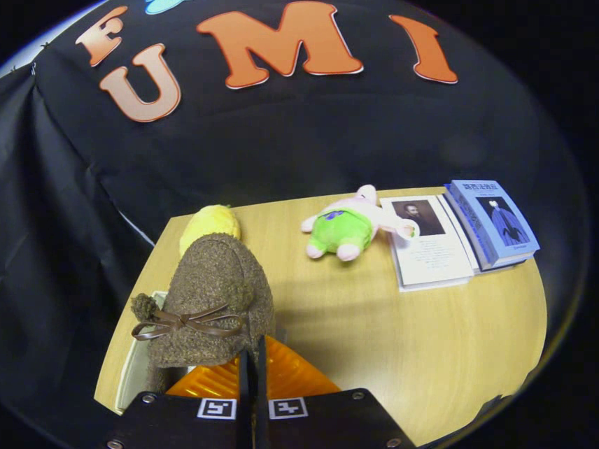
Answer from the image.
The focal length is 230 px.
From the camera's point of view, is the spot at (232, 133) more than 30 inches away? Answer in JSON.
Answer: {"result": false}
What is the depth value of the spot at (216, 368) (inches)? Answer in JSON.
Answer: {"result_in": 3.4}
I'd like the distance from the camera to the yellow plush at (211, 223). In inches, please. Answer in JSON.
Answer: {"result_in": 18.9}
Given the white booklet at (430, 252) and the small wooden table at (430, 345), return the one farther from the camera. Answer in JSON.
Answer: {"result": "white booklet"}
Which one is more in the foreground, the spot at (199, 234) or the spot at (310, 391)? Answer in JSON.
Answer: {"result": "spot at (310, 391)"}
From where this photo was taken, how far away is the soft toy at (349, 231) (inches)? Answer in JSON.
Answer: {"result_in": 15.6}
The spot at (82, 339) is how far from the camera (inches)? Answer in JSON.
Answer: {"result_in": 17.4}
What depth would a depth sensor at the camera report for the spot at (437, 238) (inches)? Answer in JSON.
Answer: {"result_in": 16.6}
